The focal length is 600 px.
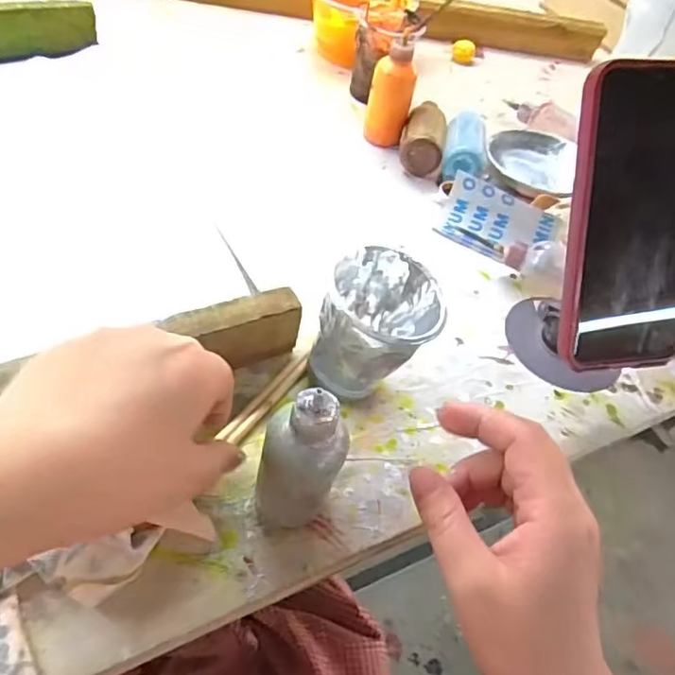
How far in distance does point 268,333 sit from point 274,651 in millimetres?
242

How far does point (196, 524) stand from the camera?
0.281 meters

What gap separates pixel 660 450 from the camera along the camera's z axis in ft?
4.613

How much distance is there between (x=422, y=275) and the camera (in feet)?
1.077

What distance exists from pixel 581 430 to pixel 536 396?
1.31 inches

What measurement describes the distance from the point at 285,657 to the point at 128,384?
28.7 centimetres

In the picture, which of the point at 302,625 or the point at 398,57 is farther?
the point at 398,57

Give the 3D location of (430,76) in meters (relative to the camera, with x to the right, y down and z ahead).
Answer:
(0.104, -0.293, 0.668)

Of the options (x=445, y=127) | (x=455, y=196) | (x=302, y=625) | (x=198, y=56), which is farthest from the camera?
(x=198, y=56)

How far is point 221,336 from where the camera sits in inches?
12.46

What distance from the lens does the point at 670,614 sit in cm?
121.6

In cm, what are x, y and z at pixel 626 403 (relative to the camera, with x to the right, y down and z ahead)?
(18.9, 4.3, 39.0)

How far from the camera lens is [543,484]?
9.91 inches

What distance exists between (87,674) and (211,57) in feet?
1.820

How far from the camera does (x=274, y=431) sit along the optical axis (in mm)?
255

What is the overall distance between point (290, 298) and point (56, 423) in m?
0.163

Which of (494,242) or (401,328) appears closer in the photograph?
(401,328)

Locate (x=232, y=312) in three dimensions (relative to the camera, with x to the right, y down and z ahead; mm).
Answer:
(-57, -14, 322)

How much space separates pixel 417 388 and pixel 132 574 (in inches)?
7.45

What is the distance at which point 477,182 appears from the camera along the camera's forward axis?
0.475 meters

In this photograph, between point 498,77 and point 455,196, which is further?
point 498,77

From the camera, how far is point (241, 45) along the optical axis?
2.058ft

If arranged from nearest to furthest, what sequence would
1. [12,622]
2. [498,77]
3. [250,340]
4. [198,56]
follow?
[12,622]
[250,340]
[198,56]
[498,77]
